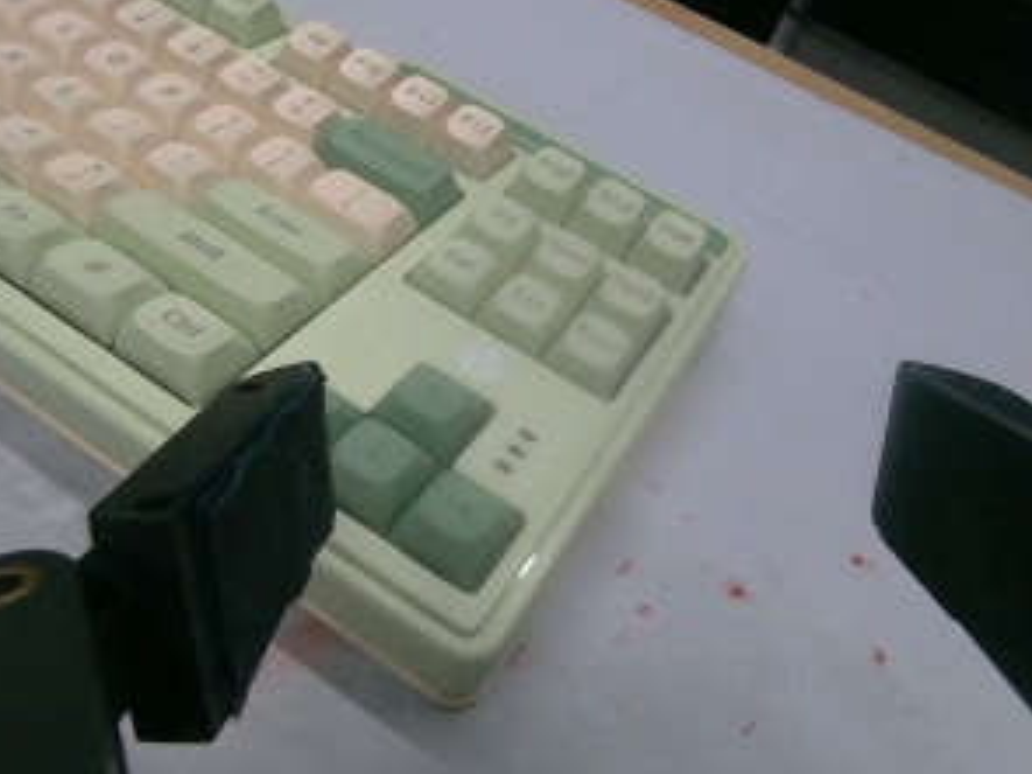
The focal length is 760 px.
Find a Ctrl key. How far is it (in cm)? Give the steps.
Pixel: (176, 341)
Opposite edges: (161, 381), (211, 314)
Apparent size = √((211 − 161)² + (381 − 314)²) = 84 px
True size ≈ 1.6 cm
Depth = focal length × true size ÷ apparent size = 760 × 1.6 ÷ 84 = 14.5 cm
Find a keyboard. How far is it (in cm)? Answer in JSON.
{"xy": [152, 190], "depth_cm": 17.9}
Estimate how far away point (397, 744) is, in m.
0.14
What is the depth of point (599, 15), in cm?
40.1
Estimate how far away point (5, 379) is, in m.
0.15
